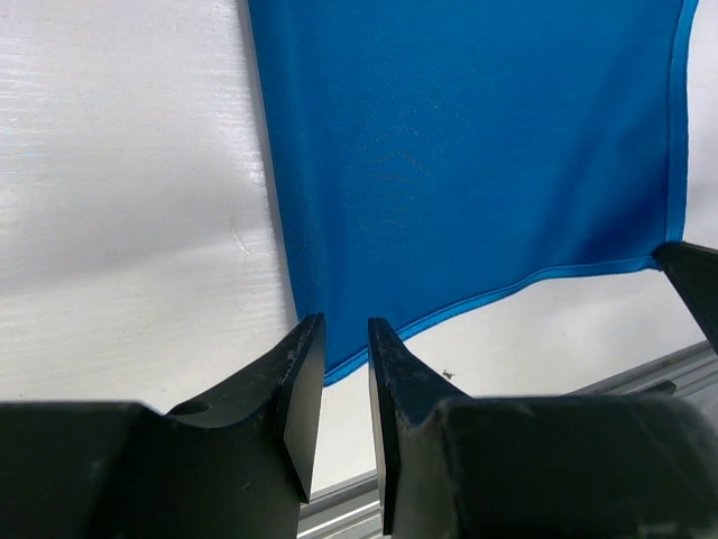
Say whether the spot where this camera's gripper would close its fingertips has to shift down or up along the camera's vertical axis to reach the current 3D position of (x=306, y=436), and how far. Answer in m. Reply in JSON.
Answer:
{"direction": "down", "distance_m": 0.028}

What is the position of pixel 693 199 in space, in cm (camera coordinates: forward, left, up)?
(34.1, -26.1, 6.0)

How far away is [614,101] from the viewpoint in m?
0.241

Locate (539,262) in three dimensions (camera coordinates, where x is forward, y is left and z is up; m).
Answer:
(0.277, -0.112, 0.009)

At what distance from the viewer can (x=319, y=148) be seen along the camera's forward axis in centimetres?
17.2

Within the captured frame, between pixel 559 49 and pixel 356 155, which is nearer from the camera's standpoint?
pixel 356 155

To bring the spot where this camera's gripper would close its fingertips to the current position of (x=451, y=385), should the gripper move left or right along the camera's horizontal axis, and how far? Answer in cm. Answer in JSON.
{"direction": "right", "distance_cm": 2.4}

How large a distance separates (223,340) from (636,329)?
38.5 centimetres

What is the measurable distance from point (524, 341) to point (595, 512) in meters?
0.311

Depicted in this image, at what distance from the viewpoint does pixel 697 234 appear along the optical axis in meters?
0.374

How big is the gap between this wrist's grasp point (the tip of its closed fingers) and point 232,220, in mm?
62

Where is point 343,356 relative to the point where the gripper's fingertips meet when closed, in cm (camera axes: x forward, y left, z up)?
(8.0, 0.4, -2.6)

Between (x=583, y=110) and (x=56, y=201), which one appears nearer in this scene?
(x=56, y=201)

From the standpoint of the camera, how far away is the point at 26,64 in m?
0.121

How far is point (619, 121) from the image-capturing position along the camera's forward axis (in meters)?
0.250

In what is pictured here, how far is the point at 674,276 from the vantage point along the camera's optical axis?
0.239 meters

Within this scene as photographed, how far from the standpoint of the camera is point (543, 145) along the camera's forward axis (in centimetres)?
23.0

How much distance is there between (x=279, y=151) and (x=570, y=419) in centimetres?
15.2

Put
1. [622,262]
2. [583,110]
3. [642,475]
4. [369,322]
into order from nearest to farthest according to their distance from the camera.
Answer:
1. [642,475]
2. [369,322]
3. [583,110]
4. [622,262]

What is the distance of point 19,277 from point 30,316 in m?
0.015

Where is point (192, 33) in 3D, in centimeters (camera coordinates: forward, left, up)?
(13.6, 5.3, 7.6)

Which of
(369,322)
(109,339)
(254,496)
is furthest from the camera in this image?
(109,339)

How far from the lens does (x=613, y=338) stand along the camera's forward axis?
39.2cm

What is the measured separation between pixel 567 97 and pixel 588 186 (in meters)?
0.065

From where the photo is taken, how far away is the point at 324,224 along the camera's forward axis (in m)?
0.189

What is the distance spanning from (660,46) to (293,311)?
0.243 m
